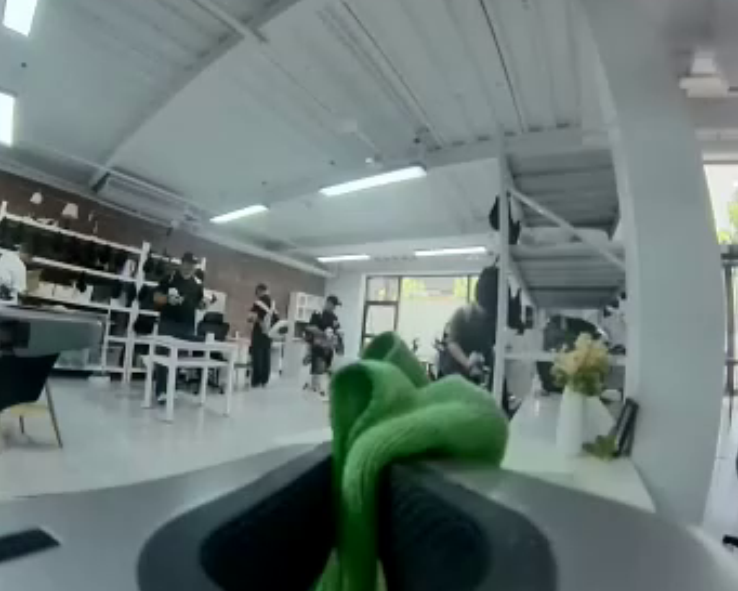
Q: Along the viewing direction, how far away is point 470,24? Roughly is fine.
A: 1.6 meters.
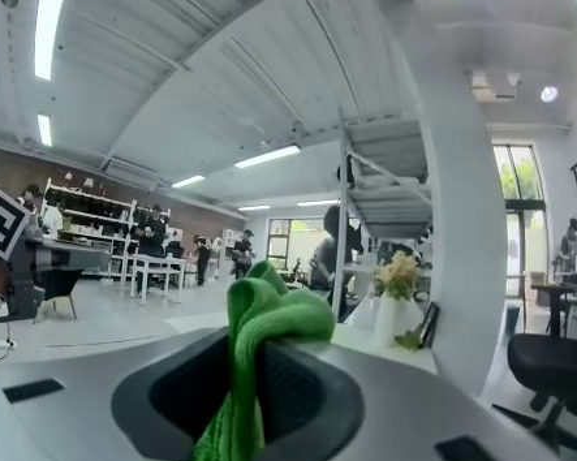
Q: Along the viewing direction, how far away is point 142,185? Roughly is fine.
A: 3.9 meters.
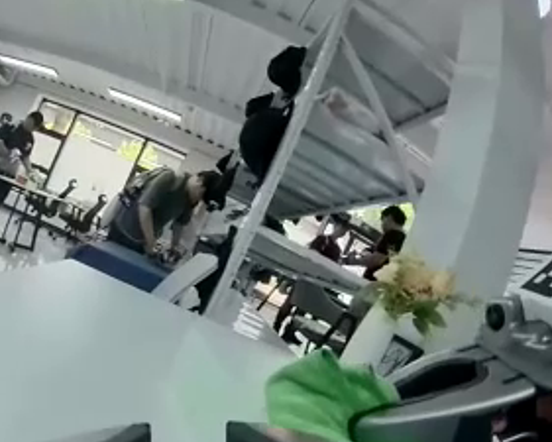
Q: Along the viewing direction, how far away is point 220,291? Roughly is fine.
A: 0.8 meters.
